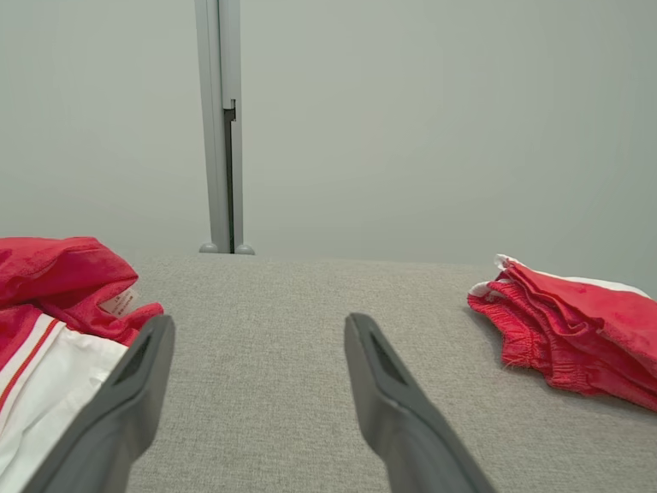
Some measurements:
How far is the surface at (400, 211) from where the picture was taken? 808 mm
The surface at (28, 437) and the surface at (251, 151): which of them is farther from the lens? the surface at (251, 151)
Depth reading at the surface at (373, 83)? 713 mm
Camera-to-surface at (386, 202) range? 799 mm
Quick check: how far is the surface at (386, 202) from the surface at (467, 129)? 174 mm
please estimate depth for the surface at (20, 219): 759 mm
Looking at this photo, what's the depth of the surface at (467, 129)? 755 mm
